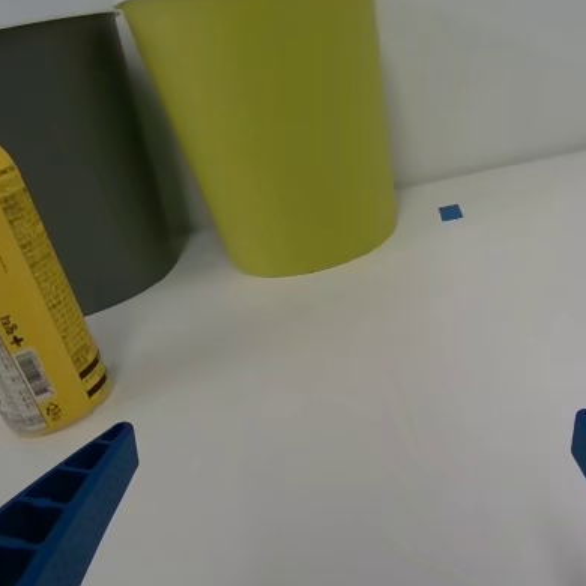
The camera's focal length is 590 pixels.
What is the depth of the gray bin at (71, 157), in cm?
46.7
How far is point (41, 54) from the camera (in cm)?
41.7
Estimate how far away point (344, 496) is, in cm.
25.7
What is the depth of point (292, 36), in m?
0.400
